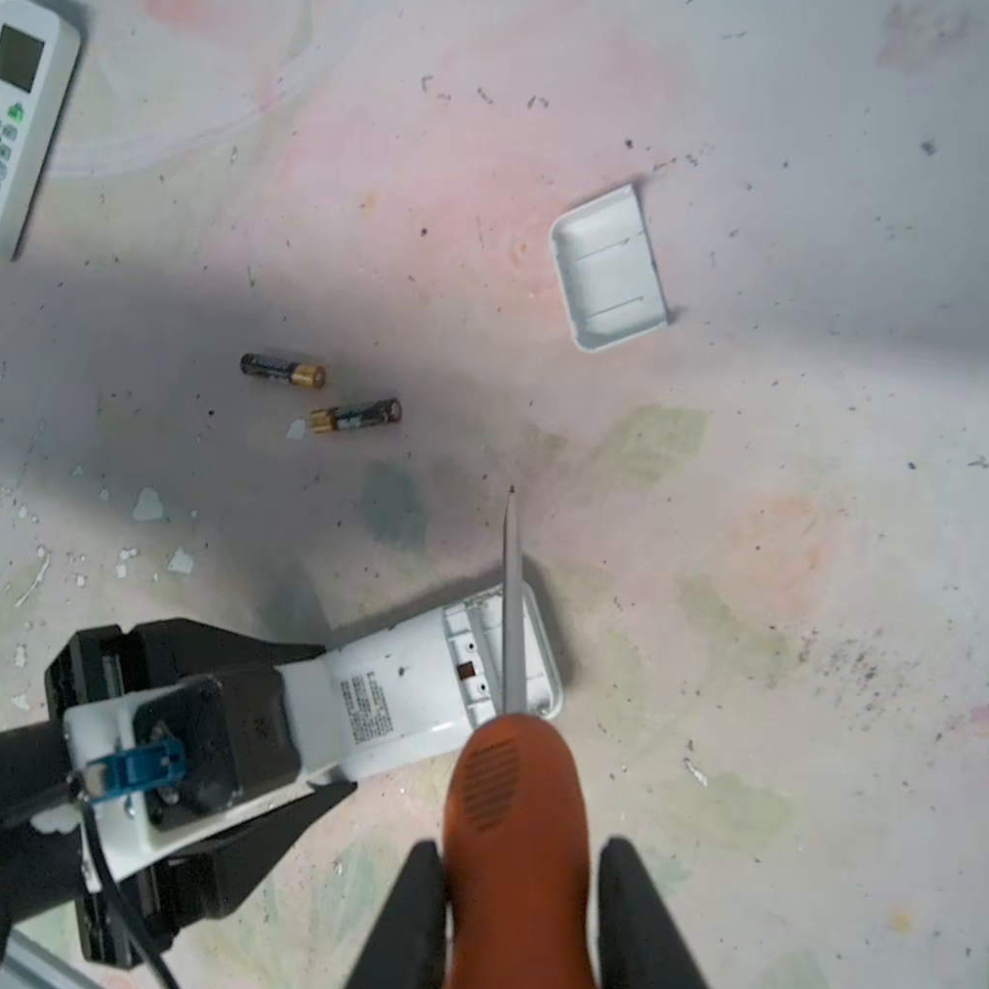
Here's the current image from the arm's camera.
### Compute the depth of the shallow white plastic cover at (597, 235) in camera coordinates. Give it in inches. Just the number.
10.7

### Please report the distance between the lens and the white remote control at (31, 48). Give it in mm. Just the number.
360

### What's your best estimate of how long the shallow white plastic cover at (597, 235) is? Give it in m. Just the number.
0.056

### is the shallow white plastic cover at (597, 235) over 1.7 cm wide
yep

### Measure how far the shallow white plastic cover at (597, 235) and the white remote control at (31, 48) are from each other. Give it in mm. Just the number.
336

